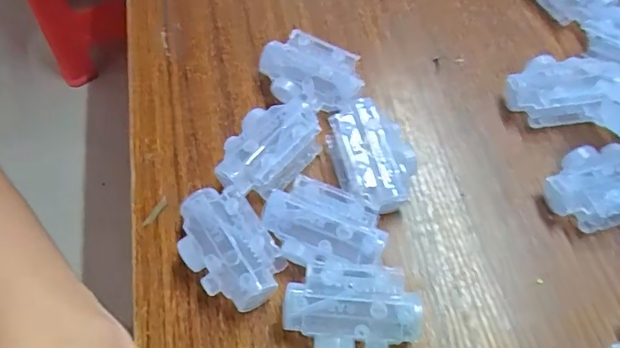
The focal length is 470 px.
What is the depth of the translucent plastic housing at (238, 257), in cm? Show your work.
Endpoints: (189, 195), (264, 303)
Physical size ≈ 7.3 cm
Apparent size = √((264 − 189)² + (303 − 195)²) = 131 px
Depth = focal length × physical size / apparent size = 470 × 7.3 / 131 = 26.2 cm
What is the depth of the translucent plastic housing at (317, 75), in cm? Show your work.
Endpoints: (261, 53), (357, 95)
Physical size ≈ 7.0 cm
Apparent size = √((357 − 261)² + (95 − 53)²) = 105 px
Depth = focal length × physical size / apparent size = 470 × 7.0 / 105 = 31.3 cm
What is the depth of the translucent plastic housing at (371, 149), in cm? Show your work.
Endpoints: (335, 113), (397, 210)
Physical size ≈ 7.0 cm
Apparent size = √((397 − 335)² + (210 − 113)²) = 115 px
Depth = focal length × physical size / apparent size = 470 × 7.0 / 115 = 28.6 cm
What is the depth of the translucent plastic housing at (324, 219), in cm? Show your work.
Endpoints: (265, 202), (387, 238)
Physical size ≈ 7.2 cm
Apparent size = √((387 − 265)² + (238 − 202)²) = 127 px
Depth = focal length × physical size / apparent size = 470 × 7.2 / 127 = 26.6 cm
